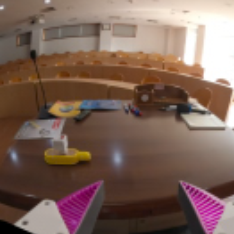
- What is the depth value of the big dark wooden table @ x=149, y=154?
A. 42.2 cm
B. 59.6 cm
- B
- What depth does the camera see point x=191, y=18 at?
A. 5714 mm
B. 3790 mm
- B
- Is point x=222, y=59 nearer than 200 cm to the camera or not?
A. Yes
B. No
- B
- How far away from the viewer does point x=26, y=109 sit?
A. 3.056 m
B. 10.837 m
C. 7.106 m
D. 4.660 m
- A
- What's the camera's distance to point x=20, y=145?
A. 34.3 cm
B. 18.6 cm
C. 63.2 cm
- C
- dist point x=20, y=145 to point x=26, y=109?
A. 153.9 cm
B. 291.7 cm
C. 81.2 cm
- B
